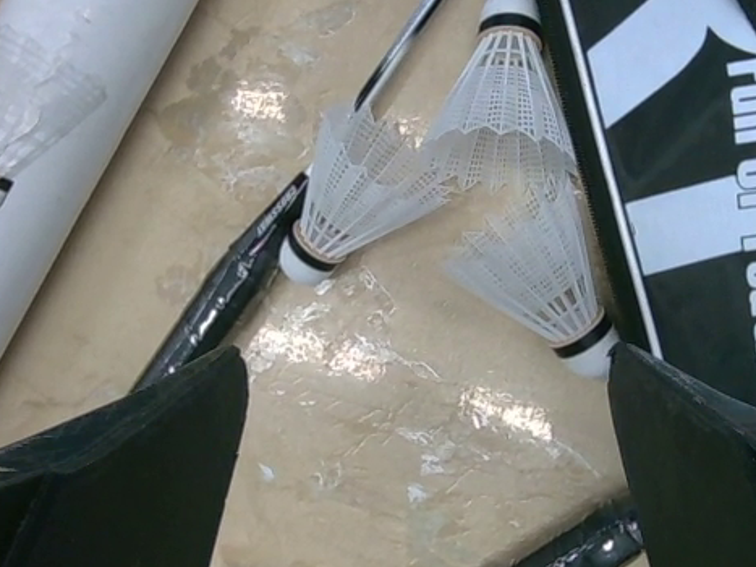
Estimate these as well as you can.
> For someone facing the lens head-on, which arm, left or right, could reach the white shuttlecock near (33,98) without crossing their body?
right
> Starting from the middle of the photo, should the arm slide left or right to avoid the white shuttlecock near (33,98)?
right
